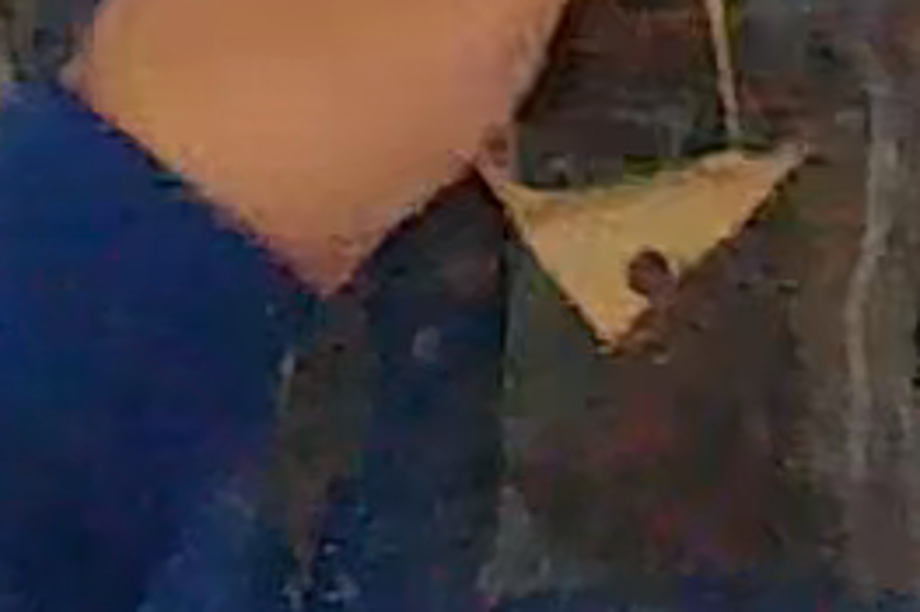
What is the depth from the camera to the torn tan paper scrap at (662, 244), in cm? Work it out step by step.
Edge pixels: (484, 184), (803, 158)
Physical size across the line of sight ≈ 4.9 cm
Size in the image = √((803 − 484)² + (184 − 158)²) = 320 px
Focal length ≈ 2270 px
Distance = focal length × physical size ÷ size in the image = 2270 × 4.9 ÷ 320 = 34.8 cm
